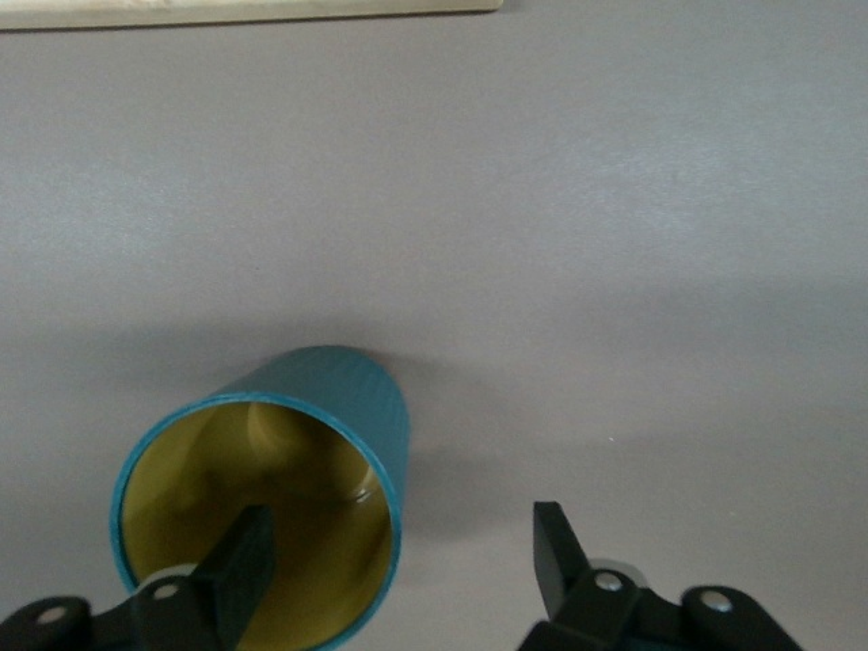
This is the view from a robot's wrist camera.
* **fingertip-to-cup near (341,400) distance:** 2 in
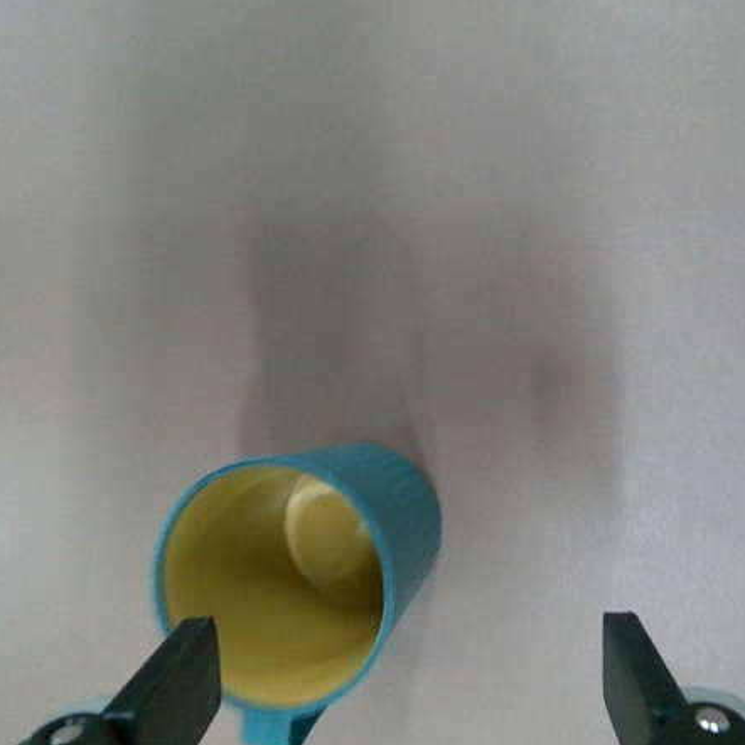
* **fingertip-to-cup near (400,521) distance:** 3 in
